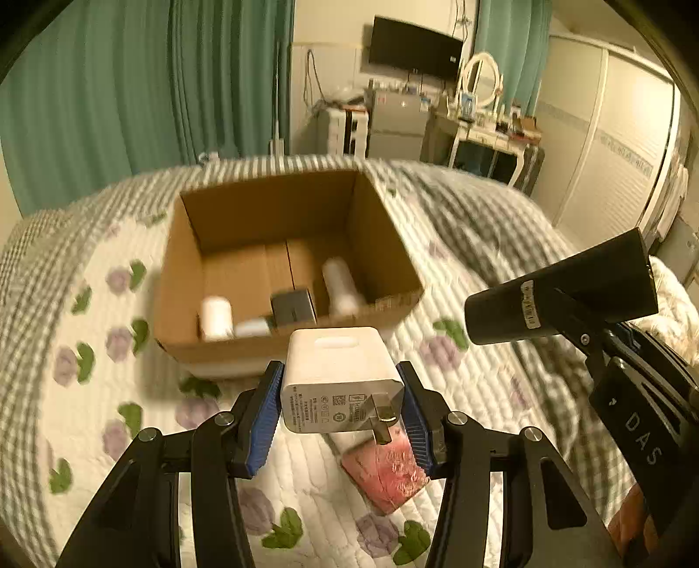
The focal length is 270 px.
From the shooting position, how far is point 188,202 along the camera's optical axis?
0.25 metres

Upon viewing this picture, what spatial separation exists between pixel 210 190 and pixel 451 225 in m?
0.33

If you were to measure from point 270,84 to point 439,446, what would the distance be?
2.21 meters

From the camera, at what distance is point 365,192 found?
287 mm

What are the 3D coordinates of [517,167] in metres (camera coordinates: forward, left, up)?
(1.655, -1.464, 1.075)

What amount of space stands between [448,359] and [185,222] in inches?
12.95

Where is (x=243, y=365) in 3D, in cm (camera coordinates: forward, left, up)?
(21.7, 8.2, -5.7)

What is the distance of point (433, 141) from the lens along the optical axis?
176.5cm

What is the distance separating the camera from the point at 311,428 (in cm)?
10.6

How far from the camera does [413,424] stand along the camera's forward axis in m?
0.09

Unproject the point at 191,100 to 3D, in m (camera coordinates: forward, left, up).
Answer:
(1.369, 1.103, 1.486)

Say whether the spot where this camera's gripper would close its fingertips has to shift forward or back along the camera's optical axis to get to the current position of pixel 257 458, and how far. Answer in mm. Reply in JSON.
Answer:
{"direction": "back", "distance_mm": 61}

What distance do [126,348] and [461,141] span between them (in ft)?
7.29

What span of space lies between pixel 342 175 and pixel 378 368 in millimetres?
256

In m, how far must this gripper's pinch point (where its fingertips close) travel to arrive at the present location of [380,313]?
0.08

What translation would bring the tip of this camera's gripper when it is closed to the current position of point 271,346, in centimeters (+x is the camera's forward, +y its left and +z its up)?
(6.4, 4.9, -0.1)

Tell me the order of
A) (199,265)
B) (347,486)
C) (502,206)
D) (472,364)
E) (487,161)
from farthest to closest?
(487,161), (502,206), (199,265), (472,364), (347,486)

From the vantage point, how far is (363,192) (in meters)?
0.29

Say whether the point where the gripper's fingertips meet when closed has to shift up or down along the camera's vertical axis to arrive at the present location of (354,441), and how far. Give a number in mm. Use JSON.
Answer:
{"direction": "down", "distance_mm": 95}

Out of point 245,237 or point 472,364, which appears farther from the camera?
point 245,237

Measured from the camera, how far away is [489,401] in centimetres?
23.3

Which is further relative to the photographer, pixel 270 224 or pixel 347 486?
pixel 270 224

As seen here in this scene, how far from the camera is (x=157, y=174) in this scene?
17.72 inches

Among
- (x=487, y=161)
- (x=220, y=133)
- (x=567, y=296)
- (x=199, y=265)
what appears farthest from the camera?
(x=487, y=161)

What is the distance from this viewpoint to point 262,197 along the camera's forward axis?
0.943ft

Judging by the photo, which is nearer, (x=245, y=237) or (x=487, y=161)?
(x=245, y=237)

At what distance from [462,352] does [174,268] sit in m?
0.31
